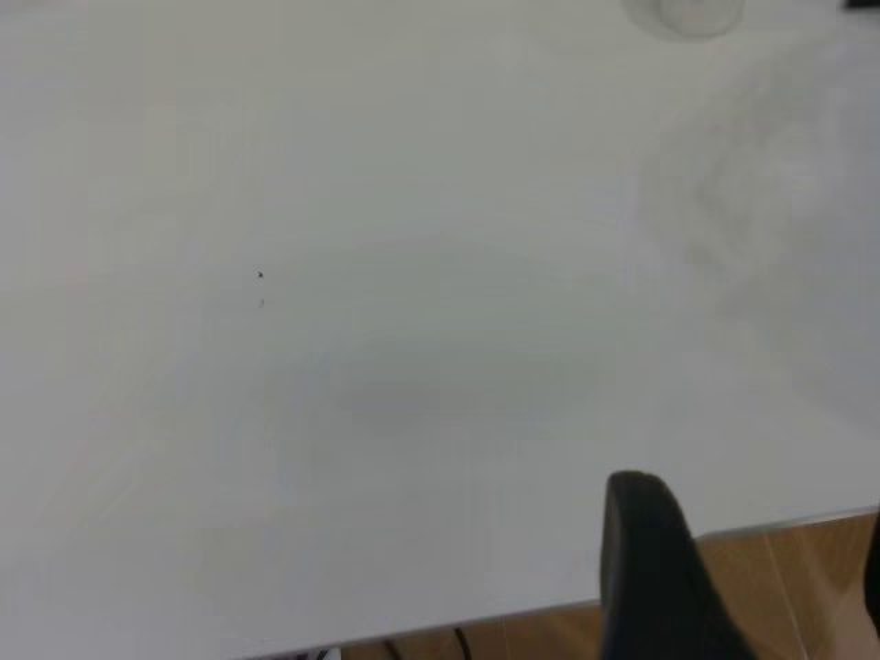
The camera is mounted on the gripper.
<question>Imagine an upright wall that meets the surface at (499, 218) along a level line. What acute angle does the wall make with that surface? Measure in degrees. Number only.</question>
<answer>90</answer>
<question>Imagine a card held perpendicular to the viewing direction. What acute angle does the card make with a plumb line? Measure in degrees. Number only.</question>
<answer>64</answer>
